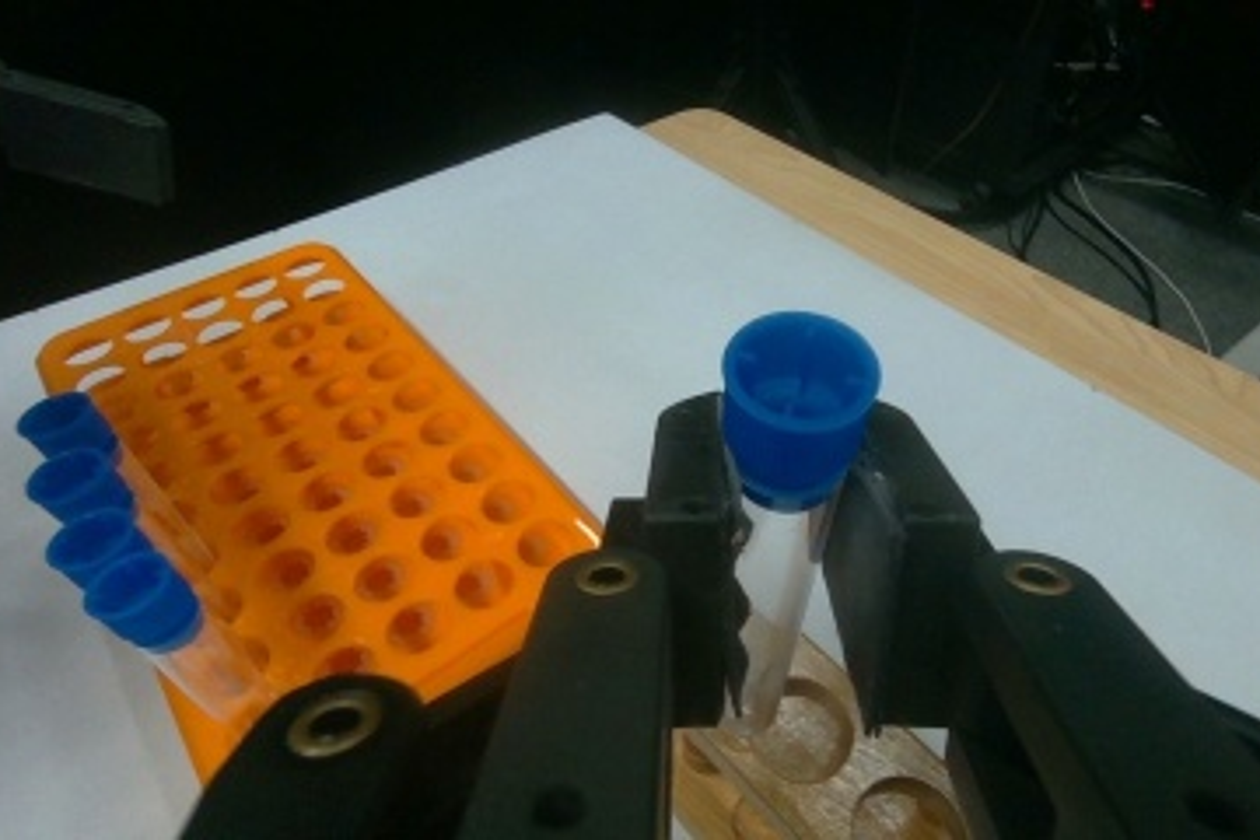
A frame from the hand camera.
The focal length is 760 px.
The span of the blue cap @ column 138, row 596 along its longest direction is 0.022 m.
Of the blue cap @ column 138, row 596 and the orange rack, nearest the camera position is the blue cap.
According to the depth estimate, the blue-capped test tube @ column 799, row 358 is 0.068 m from the camera.
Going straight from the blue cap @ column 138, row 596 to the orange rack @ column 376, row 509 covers 0.097 m.
